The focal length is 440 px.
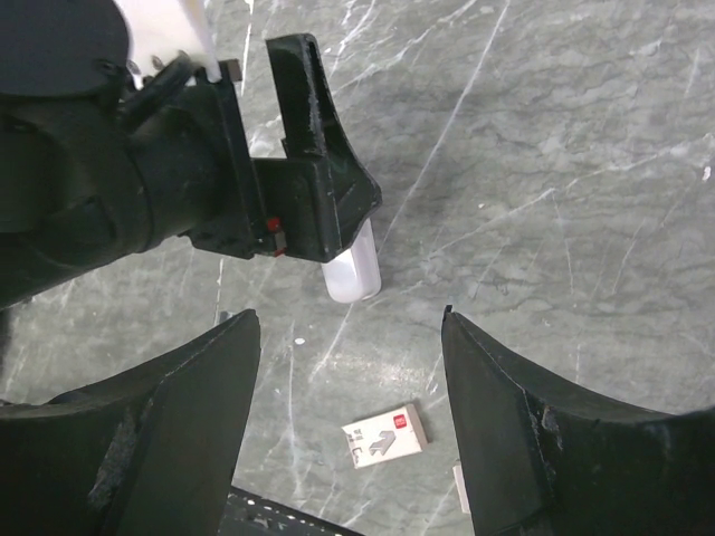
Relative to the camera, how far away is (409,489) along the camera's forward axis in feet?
1.03

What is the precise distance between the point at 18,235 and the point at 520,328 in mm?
264

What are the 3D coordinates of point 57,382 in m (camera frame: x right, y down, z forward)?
(-0.320, 0.121, 0.450)

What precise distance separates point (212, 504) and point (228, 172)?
0.456 feet

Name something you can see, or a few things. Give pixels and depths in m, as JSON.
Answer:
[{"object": "small red-marked card", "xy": [383, 436], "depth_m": 0.303}]

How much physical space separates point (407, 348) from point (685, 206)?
194mm

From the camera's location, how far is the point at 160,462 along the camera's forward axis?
3.07 inches

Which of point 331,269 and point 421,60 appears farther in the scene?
point 421,60

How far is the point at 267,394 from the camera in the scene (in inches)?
14.07

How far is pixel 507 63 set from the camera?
29.5 centimetres

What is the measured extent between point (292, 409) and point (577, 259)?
23.7 cm

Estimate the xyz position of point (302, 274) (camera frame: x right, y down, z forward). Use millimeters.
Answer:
(-50, 7, 348)

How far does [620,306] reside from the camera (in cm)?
26.7

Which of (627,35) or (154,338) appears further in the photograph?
(154,338)

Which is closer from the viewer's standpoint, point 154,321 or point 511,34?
point 511,34

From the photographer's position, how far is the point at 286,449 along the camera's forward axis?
1.148 ft

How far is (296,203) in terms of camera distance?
0.21 metres

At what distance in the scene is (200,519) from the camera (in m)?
0.10
